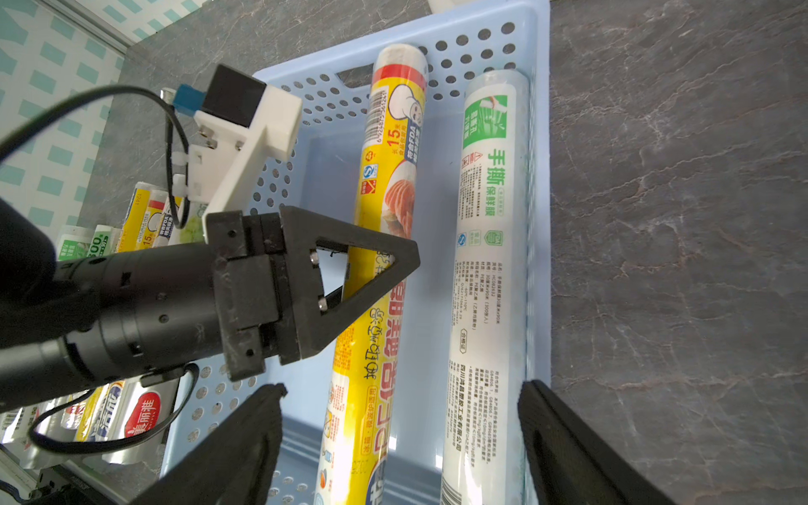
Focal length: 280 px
left-right and up-down from the gripper axis to the green label near (486,112): 2 inches to the right, 3 inches up
jaw alignment to the basket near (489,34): 2 inches to the right, 5 inches up
the white green-labelled roll near (484,447) side relative to gripper (left/right): right
Wrist-cam up/down from the gripper axis toward the white green-labelled roll near (484,447): down
